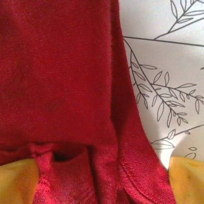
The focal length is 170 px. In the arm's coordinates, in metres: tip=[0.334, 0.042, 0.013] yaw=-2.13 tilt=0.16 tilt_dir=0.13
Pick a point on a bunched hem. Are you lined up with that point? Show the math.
Bunched hem: at (134, 170)
Where the gripper would land: (103, 165)
Gap right in the image ≈ 0.017 m
Gap up in the image ≈ 0.001 m
Image right, in the arm's axes = (cos(yaw), sin(yaw)) = (cos(-2.13), sin(-2.13)) = (-0.531, -0.848)
Image up, in the arm's axes = (-sin(yaw), cos(yaw)) = (0.848, -0.531)
Move = gap right · image right + gap up · image up = 0.017 · (-0.531, -0.848) + 0.001 · (0.848, -0.531) = (-0.008, -0.015) m
Goal = tip + move = (0.334, 0.042) + (-0.008, -0.015) = (0.326, 0.027) m
Length of the move = √((-0.008)² + (-0.015)²) = 0.017 m
Lined up (within 0.02 m)? 0.017 < 0.02, so yes
